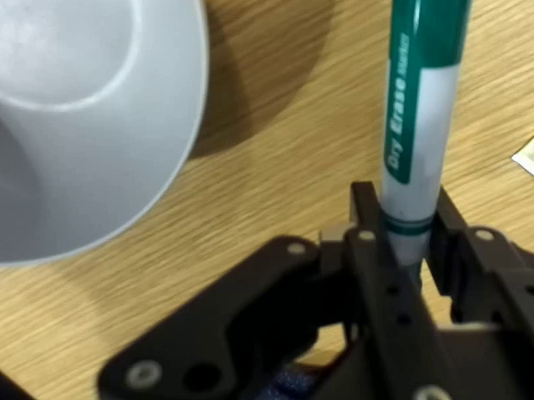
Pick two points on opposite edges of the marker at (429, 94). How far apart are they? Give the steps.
Actual span ≈ 1.6 cm
Edges: (387, 87), (454, 98)
Apparent span = √((454 - 387)² + (98 - 87)²) = 68 px
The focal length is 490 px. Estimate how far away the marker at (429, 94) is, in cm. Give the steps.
Depth = focal length × actual span / apparent span = 490 × 1.6 / 68 = 11.5 cm
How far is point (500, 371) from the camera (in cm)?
8.5
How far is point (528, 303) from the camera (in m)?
0.093
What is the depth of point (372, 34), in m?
0.220
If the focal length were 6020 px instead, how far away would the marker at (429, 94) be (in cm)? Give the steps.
Depth = focal length × actual span / apparent span = 6020 × 1.6 / 68 = 141.6 cm
